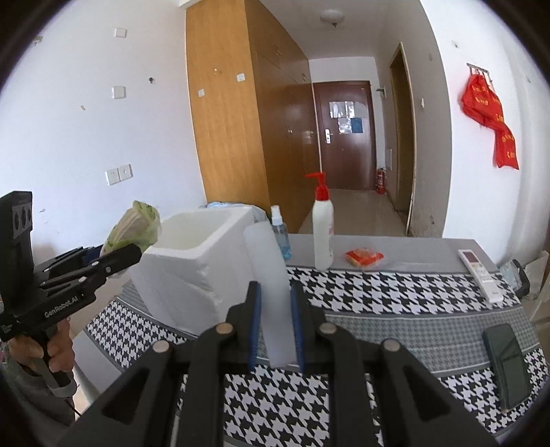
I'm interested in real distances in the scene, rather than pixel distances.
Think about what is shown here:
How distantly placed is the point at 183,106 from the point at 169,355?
5.803 feet

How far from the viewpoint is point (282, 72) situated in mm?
1663

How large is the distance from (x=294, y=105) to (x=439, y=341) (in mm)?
2452

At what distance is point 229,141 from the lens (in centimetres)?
143.6

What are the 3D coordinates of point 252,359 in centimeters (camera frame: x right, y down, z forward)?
(-0.9, 4.8, 7.0)

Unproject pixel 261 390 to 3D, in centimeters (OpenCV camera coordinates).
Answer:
(-1.8, 19.8, 21.3)

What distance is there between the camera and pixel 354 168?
3.48 meters

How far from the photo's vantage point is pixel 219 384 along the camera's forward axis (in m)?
0.05

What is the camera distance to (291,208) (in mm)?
2065

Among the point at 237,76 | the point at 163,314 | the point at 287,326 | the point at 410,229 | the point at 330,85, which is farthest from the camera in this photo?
the point at 330,85

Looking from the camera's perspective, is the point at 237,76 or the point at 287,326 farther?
the point at 237,76

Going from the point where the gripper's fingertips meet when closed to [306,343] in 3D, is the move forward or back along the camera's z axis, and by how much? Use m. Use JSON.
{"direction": "back", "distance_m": 0.056}

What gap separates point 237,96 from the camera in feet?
4.12

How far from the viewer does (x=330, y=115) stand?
3.20 metres

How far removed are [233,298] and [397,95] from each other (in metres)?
2.84

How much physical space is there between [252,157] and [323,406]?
4.869ft

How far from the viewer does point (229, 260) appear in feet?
0.93

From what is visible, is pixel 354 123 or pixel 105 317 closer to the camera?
pixel 105 317

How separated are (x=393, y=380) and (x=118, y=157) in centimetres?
137.2

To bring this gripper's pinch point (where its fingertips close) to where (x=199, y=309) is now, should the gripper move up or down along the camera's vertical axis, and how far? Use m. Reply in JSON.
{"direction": "down", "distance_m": 0.067}

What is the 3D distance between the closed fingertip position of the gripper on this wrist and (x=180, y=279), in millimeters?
164

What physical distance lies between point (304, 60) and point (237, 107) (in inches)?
95.80

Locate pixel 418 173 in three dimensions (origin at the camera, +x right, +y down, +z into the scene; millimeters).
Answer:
(1321, -557, 1566)

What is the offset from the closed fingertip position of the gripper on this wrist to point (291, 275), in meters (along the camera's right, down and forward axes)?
(0.033, 0.050, 0.307)

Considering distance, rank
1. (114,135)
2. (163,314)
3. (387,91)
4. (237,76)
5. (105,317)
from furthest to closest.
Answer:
1. (387,91)
2. (237,76)
3. (114,135)
4. (105,317)
5. (163,314)

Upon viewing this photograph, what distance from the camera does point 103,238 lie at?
0.88m

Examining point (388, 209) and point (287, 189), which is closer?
point (287, 189)
